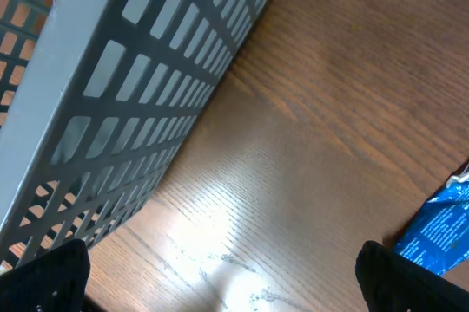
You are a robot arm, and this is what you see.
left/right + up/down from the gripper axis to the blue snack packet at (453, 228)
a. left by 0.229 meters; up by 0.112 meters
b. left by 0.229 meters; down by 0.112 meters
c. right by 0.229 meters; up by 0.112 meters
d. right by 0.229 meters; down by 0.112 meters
d
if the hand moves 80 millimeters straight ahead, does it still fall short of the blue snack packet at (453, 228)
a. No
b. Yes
b
